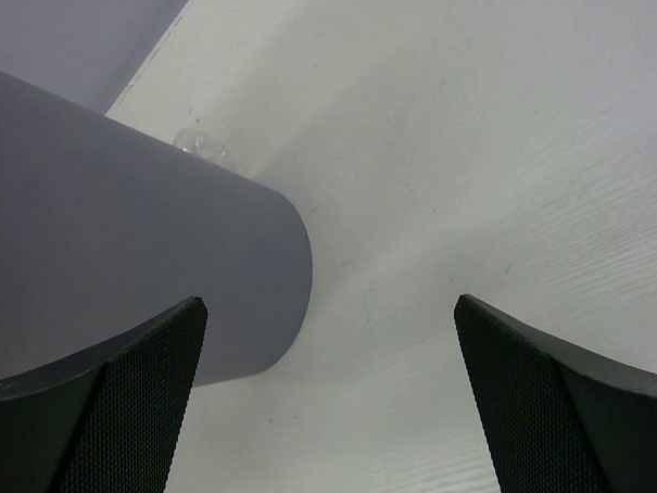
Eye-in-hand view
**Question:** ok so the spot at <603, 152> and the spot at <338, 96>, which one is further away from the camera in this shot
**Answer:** The spot at <338, 96> sits farther back.

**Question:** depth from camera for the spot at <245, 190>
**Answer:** Maybe 35.0 cm.

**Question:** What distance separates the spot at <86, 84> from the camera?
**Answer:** Approximately 72.0 cm.

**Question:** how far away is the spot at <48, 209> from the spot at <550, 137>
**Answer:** ~28.4 cm

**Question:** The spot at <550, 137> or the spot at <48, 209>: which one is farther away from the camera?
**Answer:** The more distant is the spot at <550, 137>.

